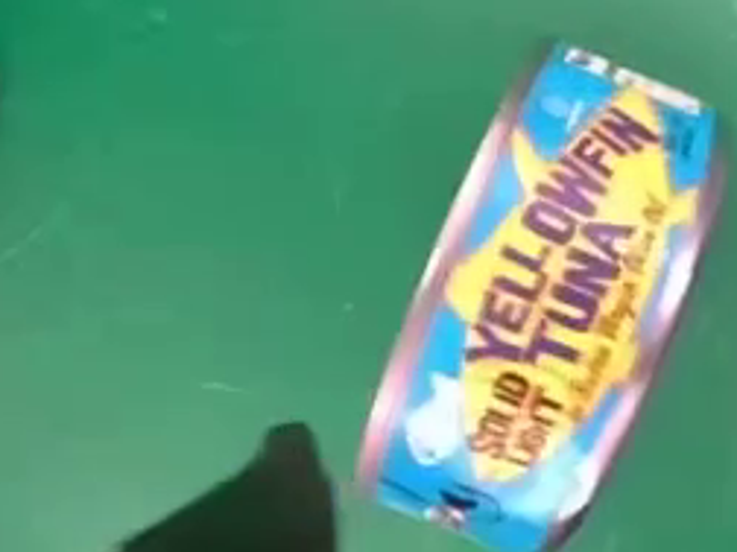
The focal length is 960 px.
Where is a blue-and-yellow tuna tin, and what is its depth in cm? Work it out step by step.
Position in the image: (583, 214)
Opposite edges: (455, 526), (640, 78)
Span in the image = √((640 − 455)² + (526 − 78)²) = 485 px
True span ≈ 6.8 cm
Distance from the camera = focal length × true span ÷ span in the image = 960 × 6.8 ÷ 485 = 13.5 cm
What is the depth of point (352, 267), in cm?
21.8
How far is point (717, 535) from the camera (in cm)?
22.0
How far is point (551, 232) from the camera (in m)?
0.124
